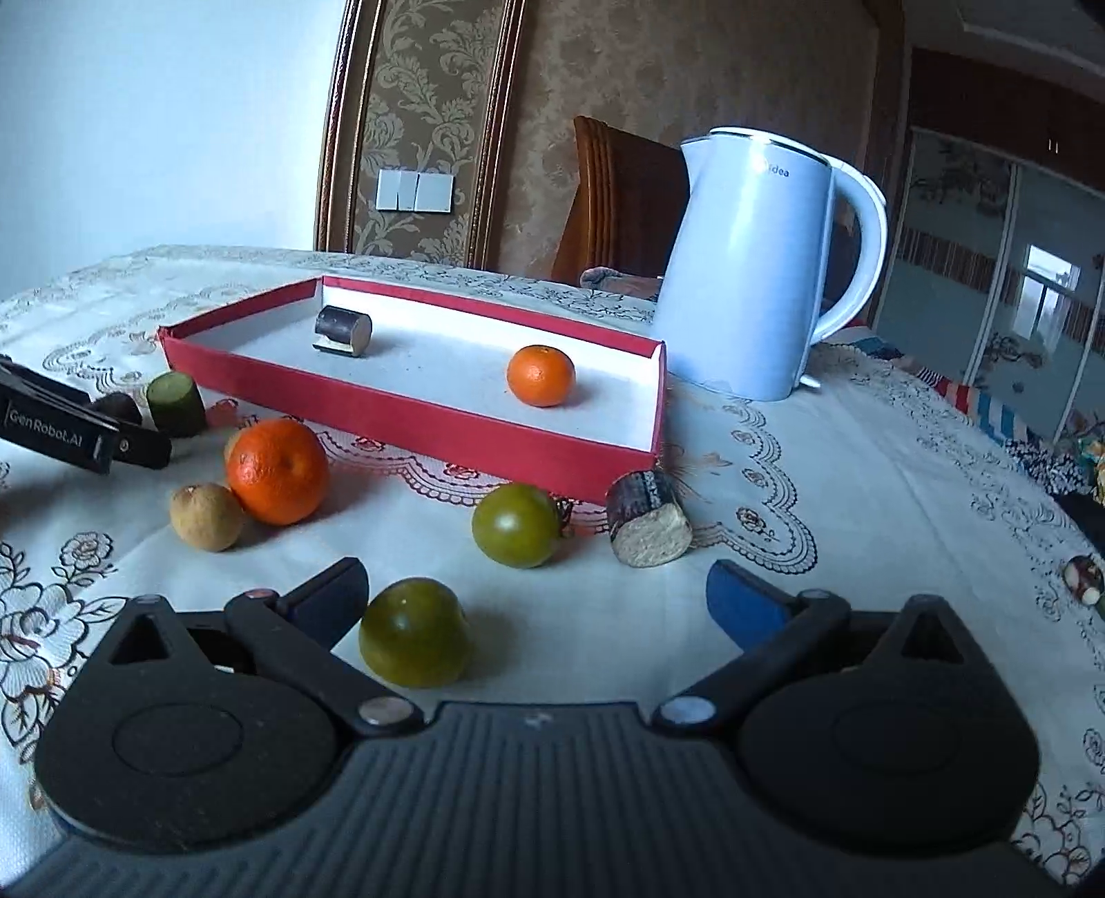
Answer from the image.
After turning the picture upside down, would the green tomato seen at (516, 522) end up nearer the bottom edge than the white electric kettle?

No

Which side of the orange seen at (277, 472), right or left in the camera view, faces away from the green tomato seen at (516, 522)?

Left

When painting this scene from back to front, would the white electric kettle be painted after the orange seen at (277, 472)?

No

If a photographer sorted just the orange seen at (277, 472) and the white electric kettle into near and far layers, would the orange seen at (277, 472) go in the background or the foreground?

The foreground

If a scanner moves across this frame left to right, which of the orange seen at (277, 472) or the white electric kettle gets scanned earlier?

The orange

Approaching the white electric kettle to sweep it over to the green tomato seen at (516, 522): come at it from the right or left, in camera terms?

Right

